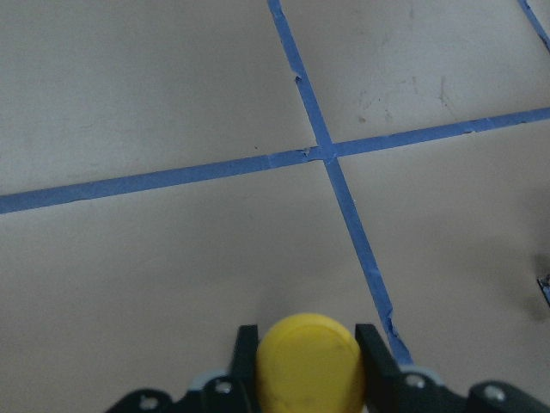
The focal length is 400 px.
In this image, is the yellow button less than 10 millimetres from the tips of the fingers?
Nope.

